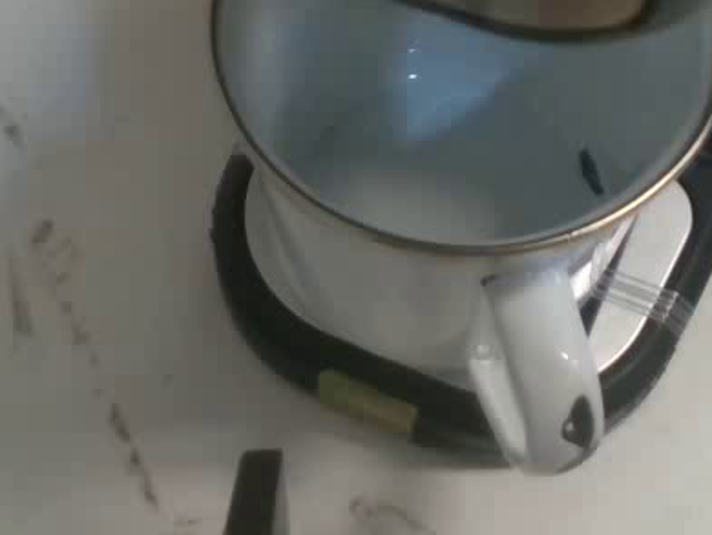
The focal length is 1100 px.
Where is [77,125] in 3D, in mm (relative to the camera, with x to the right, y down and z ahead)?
(-74, -38, 291)

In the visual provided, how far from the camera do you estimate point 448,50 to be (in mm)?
264

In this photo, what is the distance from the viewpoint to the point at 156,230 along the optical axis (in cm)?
28.0

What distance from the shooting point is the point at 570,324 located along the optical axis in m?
0.18

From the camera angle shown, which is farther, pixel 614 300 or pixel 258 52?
pixel 614 300

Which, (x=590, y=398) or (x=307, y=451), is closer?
(x=590, y=398)

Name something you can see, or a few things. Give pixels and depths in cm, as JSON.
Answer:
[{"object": "mug", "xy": [466, 241], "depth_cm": 17.4}]

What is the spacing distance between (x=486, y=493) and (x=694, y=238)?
0.07 m

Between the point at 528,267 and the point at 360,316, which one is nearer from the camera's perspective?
the point at 528,267

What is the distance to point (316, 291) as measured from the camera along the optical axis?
0.23m

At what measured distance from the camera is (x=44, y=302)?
27.2 centimetres

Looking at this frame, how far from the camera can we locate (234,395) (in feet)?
0.86

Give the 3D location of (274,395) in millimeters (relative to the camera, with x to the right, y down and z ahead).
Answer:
(-20, 31, 264)

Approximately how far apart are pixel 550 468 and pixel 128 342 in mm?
120

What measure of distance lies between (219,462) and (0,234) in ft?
0.27

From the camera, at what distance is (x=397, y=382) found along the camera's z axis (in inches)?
9.55

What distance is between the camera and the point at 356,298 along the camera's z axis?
0.22 metres

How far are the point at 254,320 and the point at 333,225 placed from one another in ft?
0.23
